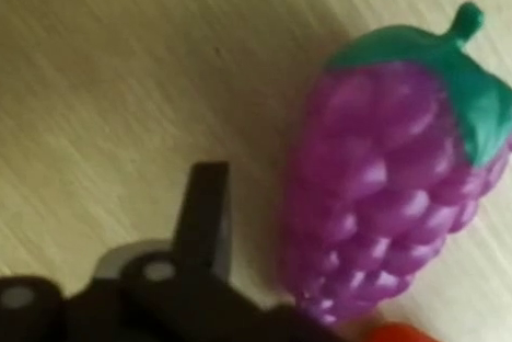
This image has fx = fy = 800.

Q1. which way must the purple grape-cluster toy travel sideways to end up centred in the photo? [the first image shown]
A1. Left.

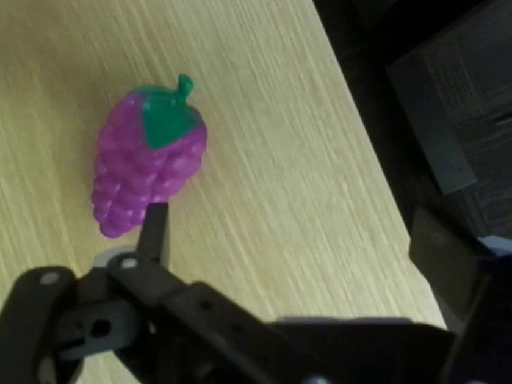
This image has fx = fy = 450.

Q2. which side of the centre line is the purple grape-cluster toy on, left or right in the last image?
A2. Left.

